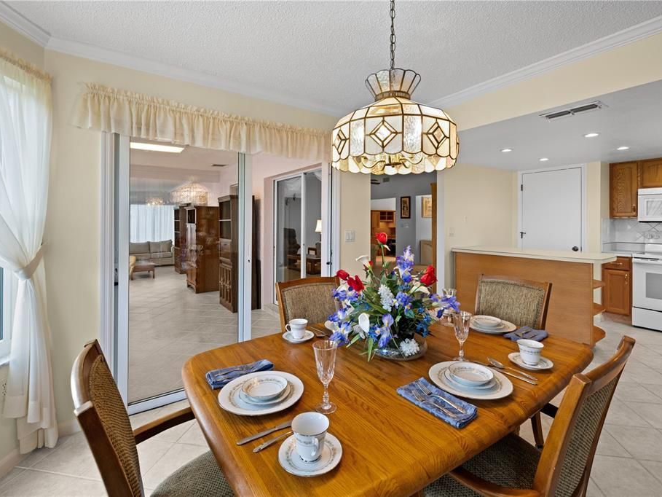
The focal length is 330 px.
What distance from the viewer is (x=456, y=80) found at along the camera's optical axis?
2.54 meters

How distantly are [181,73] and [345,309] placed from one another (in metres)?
2.14

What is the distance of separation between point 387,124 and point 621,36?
1.80 meters

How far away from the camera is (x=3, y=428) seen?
1772 mm

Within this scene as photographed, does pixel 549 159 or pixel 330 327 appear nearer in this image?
pixel 330 327

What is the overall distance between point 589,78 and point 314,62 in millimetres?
1812

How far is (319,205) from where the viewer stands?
11.8ft

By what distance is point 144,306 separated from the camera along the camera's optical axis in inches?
97.2

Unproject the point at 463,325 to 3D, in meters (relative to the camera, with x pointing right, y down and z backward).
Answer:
(0.56, 0.32, -1.37)

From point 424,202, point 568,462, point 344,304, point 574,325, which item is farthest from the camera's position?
point 424,202

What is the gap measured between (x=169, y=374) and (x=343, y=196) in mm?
2183

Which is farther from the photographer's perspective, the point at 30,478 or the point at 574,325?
the point at 574,325

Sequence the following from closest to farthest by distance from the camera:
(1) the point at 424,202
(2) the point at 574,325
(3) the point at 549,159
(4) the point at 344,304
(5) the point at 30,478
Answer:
(4) the point at 344,304 < (5) the point at 30,478 < (2) the point at 574,325 < (3) the point at 549,159 < (1) the point at 424,202

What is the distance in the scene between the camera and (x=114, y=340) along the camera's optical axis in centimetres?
226

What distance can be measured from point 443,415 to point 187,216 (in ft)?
7.99

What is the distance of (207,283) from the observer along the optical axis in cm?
287

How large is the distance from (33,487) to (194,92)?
2551 millimetres

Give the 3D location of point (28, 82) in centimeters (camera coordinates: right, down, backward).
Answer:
(-166, -91, -182)

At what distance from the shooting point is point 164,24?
187 cm

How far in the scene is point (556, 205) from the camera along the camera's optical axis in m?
4.70

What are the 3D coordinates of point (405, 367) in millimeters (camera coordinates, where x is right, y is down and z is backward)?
(311, 497, -1370)

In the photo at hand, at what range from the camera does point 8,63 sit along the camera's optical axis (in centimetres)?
172

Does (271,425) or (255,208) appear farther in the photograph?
(255,208)
